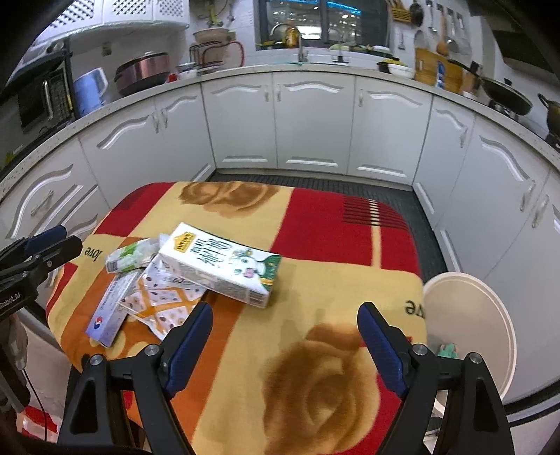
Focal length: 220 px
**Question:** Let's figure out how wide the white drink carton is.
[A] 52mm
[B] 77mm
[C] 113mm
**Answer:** A

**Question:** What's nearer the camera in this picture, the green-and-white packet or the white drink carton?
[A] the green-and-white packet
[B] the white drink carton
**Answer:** B

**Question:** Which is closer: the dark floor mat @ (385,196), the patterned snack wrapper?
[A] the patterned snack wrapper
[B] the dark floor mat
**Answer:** A

